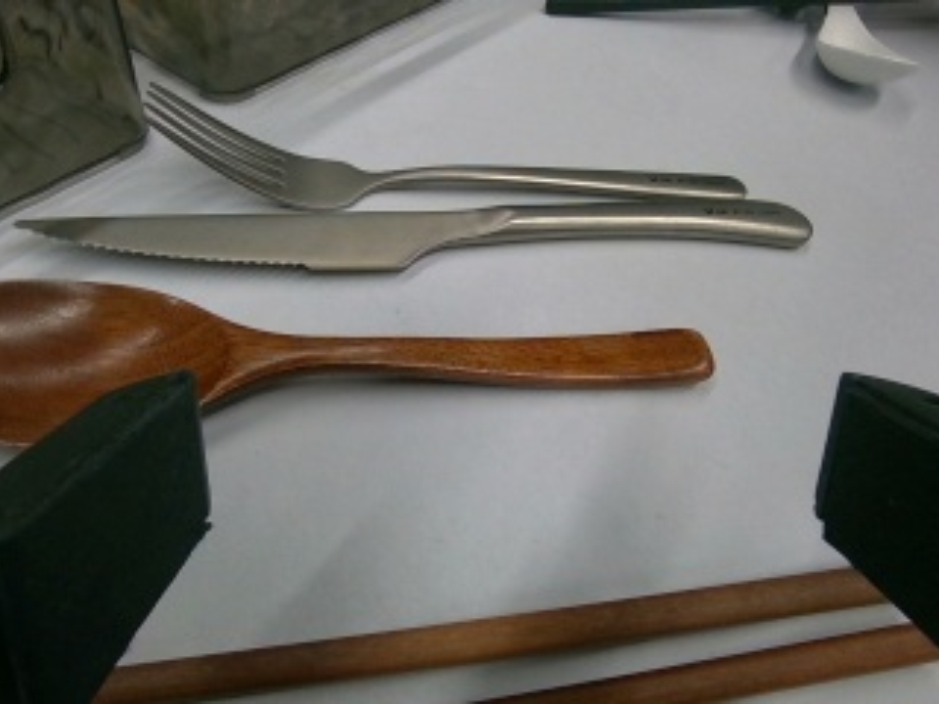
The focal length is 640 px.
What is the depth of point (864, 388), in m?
0.080
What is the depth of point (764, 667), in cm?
11.9
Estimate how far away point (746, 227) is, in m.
0.203
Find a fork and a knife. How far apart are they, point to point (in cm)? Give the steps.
Fork: at (309, 183), depth ≈ 18.8 cm
Knife: at (333, 242), depth ≈ 17.2 cm
Offset across the image ≈ 2.2 cm
Depth offset = 18.8 - 17.2 = 1.6 cm
Straight-line distance = √(offset across the image² + depth offset²) = √(2.2² + 1.6²) = 2.7 cm
